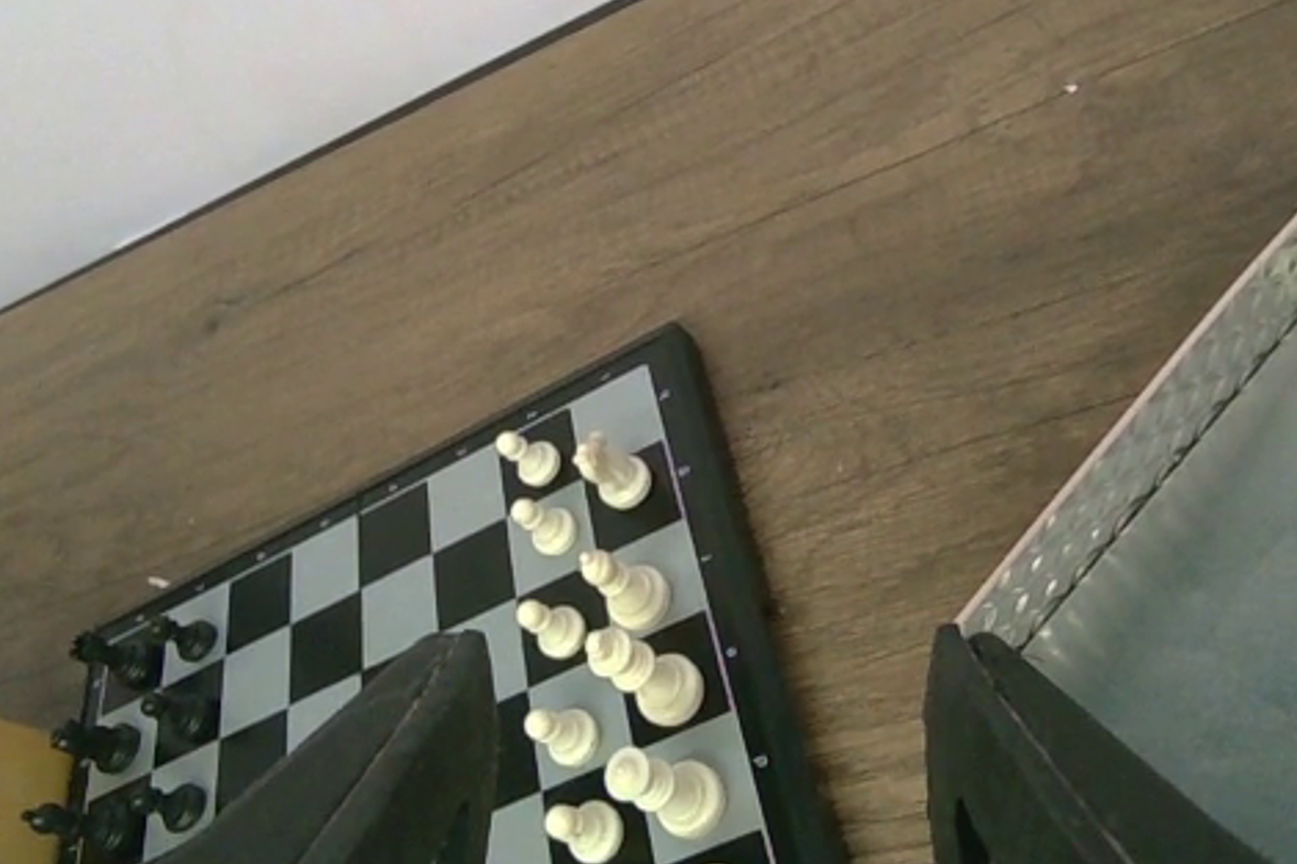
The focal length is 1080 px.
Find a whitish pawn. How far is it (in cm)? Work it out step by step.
Pixel: (589, 829)
Edges: (547, 833), (622, 833)
Apparent size = 622 - 547 = 75 px
Actual size ≈ 2.0 cm
Depth = focal length × actual size / apparent size = 1080 × 2.0 / 75 = 28.8 cm
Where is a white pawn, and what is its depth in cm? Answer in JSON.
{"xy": [636, 594], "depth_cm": 31.9}
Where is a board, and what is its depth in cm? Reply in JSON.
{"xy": [415, 558], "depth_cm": 38.3}
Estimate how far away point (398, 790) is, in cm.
6.9
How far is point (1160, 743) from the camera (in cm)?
25.9
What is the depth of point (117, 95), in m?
0.593
